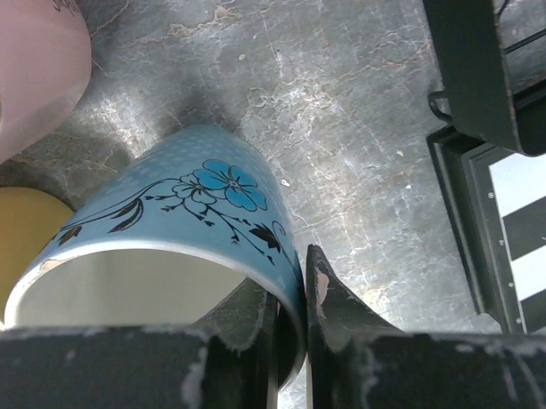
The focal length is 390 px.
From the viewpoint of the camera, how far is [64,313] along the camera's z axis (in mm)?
129

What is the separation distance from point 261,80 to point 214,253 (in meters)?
0.138

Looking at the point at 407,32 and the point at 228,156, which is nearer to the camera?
the point at 228,156

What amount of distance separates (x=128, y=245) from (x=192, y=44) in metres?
0.139

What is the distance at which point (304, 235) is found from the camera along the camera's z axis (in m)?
0.247

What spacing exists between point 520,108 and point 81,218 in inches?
8.74

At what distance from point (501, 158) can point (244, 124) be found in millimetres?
142

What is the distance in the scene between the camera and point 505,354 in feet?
0.103

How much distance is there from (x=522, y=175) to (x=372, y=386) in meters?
0.222

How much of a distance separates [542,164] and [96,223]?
8.81 inches

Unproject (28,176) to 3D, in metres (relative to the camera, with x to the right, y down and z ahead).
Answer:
(-0.130, -0.015, 0.212)

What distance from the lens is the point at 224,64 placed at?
0.661 feet

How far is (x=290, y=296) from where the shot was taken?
0.097 meters

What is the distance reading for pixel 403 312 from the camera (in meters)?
0.283

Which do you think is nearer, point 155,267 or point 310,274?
point 310,274

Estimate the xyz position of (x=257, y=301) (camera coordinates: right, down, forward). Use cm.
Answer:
(-0.3, 2.3, 9.2)

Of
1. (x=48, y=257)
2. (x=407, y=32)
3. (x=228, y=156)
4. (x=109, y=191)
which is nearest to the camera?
(x=48, y=257)

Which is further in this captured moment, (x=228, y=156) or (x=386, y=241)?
(x=386, y=241)

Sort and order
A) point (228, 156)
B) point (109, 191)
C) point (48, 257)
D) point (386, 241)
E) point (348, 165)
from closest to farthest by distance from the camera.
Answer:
1. point (48, 257)
2. point (109, 191)
3. point (228, 156)
4. point (348, 165)
5. point (386, 241)

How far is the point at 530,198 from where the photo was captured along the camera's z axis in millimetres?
213

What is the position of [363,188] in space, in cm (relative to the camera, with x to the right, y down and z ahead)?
(5.7, -1.0, 23.9)

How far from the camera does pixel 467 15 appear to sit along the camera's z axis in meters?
0.149

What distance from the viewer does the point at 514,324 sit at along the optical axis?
9.94 inches
